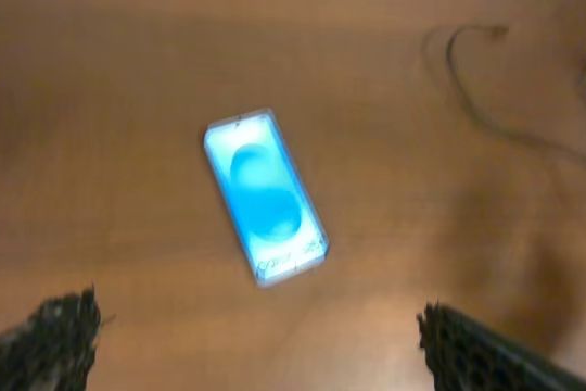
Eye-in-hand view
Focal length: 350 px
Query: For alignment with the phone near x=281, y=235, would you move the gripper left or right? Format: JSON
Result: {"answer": "right"}
